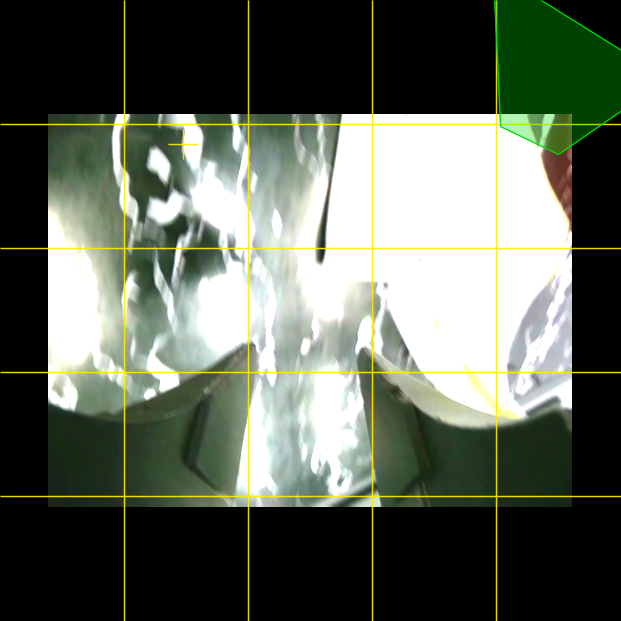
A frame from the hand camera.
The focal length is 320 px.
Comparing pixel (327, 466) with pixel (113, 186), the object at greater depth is pixel (327, 466).
